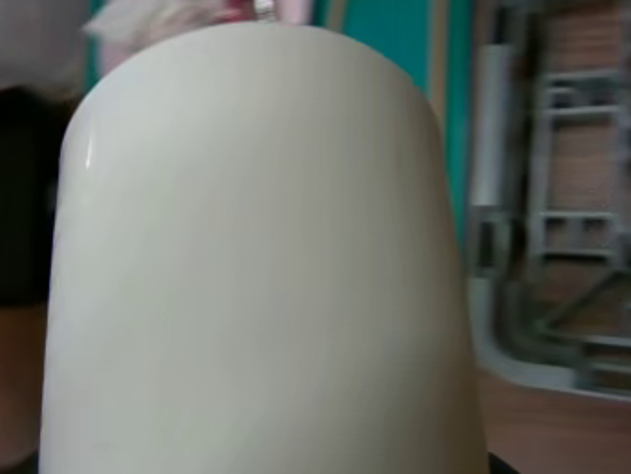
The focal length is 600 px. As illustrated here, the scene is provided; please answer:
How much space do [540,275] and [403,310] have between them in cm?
27.1

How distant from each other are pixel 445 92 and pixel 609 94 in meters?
0.085

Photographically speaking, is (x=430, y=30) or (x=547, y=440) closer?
(x=547, y=440)

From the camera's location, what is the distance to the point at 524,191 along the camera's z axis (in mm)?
326

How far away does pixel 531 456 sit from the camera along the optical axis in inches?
12.82

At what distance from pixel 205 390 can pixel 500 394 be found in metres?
0.301

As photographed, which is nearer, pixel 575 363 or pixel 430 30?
pixel 575 363

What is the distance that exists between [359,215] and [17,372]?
21.04 inches

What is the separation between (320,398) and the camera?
0.067 metres

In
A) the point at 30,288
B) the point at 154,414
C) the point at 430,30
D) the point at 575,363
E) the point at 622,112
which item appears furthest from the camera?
the point at 30,288

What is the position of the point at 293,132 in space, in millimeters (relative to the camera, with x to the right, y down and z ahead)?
(-3, -14, 79)

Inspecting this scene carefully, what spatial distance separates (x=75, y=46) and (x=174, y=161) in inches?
18.63

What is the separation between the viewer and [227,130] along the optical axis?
7.8 centimetres

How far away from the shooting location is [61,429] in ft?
0.237

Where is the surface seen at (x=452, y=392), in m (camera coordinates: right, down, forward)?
(0.018, 0.020, 0.078)

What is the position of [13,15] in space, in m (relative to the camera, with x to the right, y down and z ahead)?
(-0.223, -0.163, 0.425)

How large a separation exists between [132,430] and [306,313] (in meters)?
0.024

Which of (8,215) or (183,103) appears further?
(8,215)

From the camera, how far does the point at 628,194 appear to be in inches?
12.30

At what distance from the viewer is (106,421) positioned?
6.8 cm

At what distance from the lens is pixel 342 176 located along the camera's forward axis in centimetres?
7.9

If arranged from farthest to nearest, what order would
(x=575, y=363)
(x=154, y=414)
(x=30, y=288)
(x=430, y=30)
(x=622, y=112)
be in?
(x=30, y=288) → (x=430, y=30) → (x=622, y=112) → (x=575, y=363) → (x=154, y=414)

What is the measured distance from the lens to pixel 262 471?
2.49 inches
